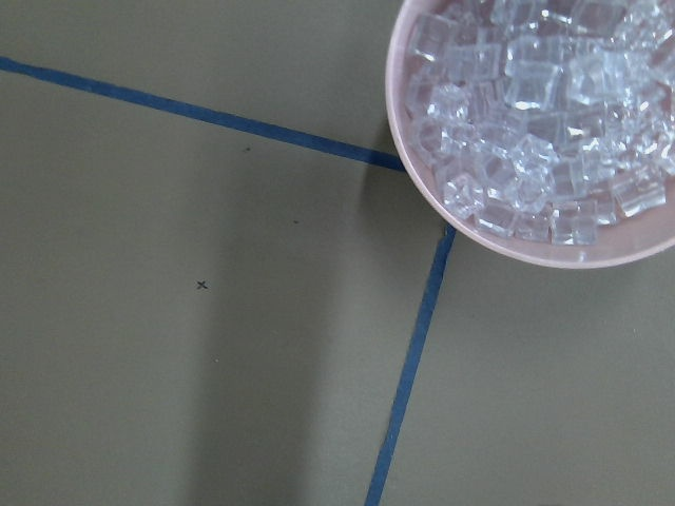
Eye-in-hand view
**What's the range from the camera to the spot at <255, 92>, in mm?**
362

**how far away is the spot at <59, 307> from the camera in this shot
Give it in mm.**
376

**The spot at <535, 323> — depth, in mm?**
354

**In terms of distance from the camera, does the spot at <637, 285> exceed the spot at <466, 175>? Reply YES or NO.**
YES.

